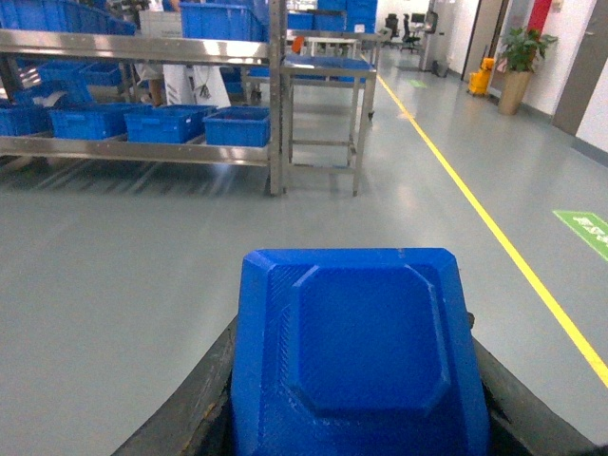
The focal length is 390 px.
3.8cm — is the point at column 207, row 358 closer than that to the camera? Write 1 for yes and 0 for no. 0
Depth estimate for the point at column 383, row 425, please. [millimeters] 63mm
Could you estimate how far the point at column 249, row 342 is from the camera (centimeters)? 6.9cm
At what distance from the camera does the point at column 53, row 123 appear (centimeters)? 217.0cm
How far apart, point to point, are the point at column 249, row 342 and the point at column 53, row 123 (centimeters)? 264.8cm
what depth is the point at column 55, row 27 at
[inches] 73.1in
